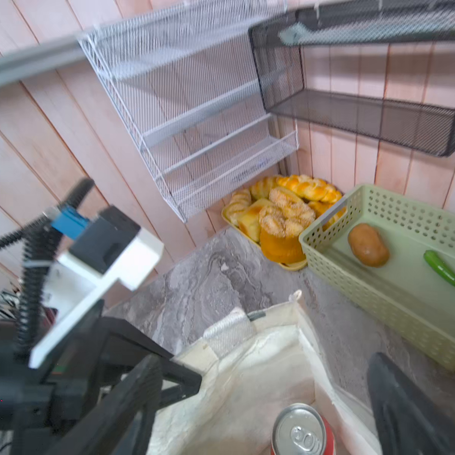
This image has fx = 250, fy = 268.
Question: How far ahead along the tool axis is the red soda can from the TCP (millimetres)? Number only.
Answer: 77

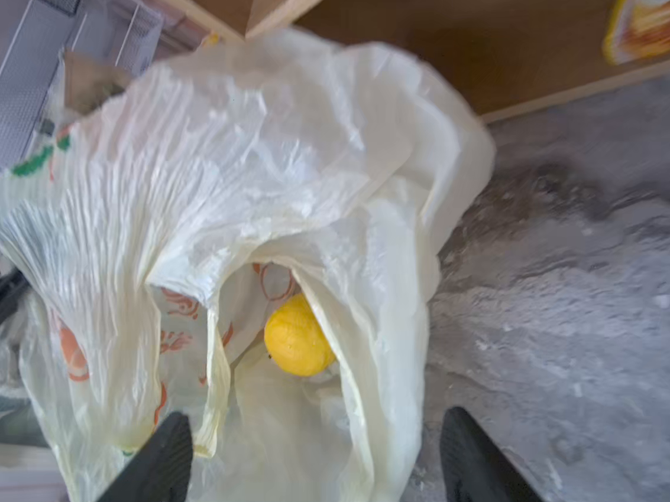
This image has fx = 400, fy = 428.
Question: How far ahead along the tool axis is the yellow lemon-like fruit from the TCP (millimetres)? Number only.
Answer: 141

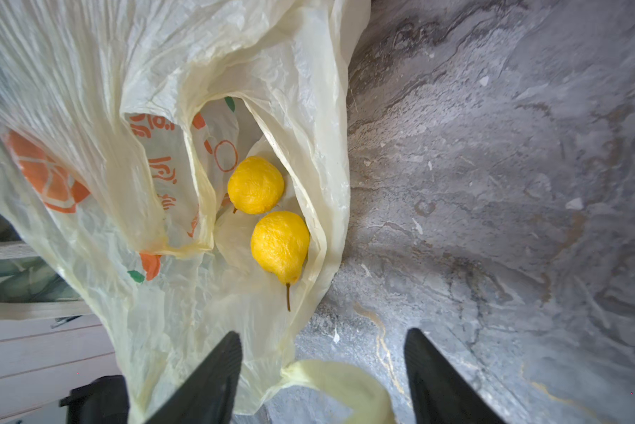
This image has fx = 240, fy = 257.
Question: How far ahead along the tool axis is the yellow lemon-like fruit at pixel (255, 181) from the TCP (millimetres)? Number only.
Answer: 155

